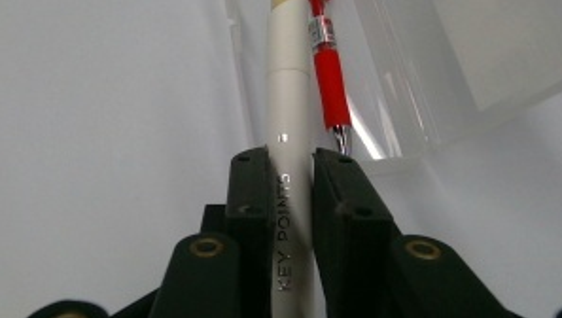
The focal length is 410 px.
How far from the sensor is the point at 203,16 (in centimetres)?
20.8

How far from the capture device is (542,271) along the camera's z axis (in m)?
0.175

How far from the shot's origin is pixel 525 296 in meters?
0.171

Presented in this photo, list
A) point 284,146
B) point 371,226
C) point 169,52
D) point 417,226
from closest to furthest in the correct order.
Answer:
point 371,226 → point 284,146 → point 417,226 → point 169,52

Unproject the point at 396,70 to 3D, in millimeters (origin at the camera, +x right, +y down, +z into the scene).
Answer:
(56, -43, 205)

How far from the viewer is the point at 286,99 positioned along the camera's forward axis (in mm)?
96

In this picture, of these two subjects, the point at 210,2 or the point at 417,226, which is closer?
the point at 417,226

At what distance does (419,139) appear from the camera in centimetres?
19.3

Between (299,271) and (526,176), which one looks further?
(526,176)

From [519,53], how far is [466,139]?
58 mm

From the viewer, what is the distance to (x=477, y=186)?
0.187 metres

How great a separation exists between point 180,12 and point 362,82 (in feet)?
0.325

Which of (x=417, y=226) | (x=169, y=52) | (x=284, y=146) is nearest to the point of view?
(x=284, y=146)

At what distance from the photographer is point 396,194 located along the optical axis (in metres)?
0.182

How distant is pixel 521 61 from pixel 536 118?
72 mm

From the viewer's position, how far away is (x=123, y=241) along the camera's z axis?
0.539 feet

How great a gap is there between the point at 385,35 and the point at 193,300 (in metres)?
0.188

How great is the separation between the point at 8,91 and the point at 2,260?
0.079m

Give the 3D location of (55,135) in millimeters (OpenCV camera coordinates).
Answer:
(-102, -11, 178)

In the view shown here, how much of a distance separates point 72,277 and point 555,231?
0.655 feet

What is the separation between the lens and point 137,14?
0.205m

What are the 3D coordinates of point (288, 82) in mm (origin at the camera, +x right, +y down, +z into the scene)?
(2, -18, 96)

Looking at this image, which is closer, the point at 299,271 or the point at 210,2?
the point at 299,271
